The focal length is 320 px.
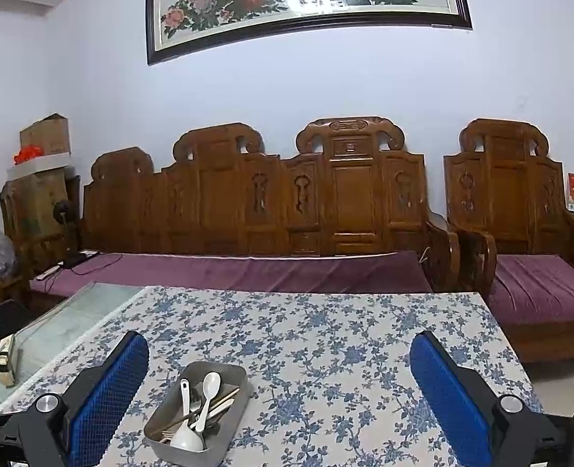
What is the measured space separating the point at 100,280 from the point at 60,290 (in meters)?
0.23

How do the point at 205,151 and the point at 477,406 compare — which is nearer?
the point at 477,406

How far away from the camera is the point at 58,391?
520 mm

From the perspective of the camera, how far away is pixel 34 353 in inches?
25.43

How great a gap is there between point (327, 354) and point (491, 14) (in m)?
1.78

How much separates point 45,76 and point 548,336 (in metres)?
3.45

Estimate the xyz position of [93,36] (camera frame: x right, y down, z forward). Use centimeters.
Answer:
(-135.4, -141.4, 167.4)

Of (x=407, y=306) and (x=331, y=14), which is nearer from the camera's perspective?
(x=407, y=306)

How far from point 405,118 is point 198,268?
48.41 inches

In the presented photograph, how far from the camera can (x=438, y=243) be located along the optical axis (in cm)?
109.0

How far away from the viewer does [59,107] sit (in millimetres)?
1898

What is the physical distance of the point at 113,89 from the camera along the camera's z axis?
5.754ft

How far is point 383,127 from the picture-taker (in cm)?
143.9

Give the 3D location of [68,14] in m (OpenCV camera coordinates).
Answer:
(-1.689, -1.743, 1.662)

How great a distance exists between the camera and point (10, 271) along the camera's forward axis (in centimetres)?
144.3

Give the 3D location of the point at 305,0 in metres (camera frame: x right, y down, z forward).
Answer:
(0.102, -1.207, 1.359)

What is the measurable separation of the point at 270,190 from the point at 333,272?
0.54 m

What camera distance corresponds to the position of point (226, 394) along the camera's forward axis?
54.5 centimetres

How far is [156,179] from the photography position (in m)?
1.78

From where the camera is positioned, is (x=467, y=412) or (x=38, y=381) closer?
(x=467, y=412)

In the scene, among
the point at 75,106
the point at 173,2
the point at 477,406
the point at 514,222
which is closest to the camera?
the point at 477,406

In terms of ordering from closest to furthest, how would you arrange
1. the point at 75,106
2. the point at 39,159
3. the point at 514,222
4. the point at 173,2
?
1. the point at 514,222
2. the point at 173,2
3. the point at 39,159
4. the point at 75,106

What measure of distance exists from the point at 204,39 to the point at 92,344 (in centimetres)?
160.9
